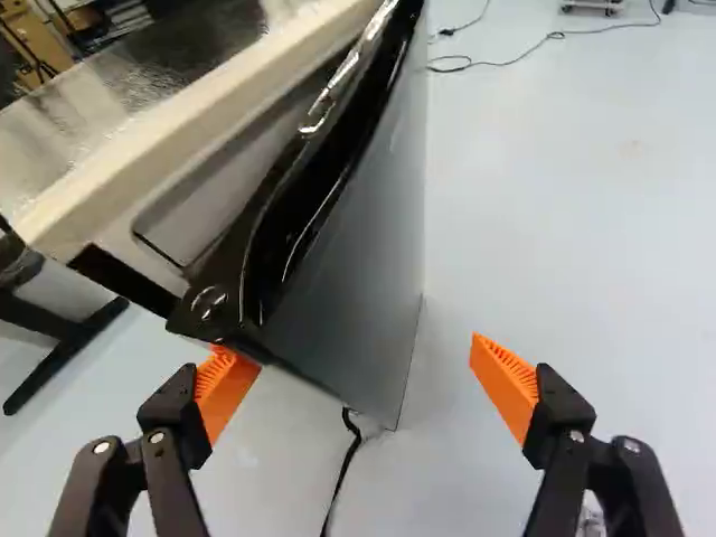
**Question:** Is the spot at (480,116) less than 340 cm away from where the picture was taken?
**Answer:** yes

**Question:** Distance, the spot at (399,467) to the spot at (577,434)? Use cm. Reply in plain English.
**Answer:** Straight-line distance, the spot at (399,467) to the spot at (577,434): 75.4 cm.

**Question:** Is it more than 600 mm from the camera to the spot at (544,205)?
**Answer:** yes

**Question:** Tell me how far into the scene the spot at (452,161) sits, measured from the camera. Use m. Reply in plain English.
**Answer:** From the lens, the spot at (452,161) is about 1.352 m away.

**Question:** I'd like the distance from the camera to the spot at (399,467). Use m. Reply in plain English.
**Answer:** Looking through the camera, the spot at (399,467) is about 0.715 m away.

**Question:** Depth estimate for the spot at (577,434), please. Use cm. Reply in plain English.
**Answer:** The spot at (577,434) sits 10.4 cm from the camera.

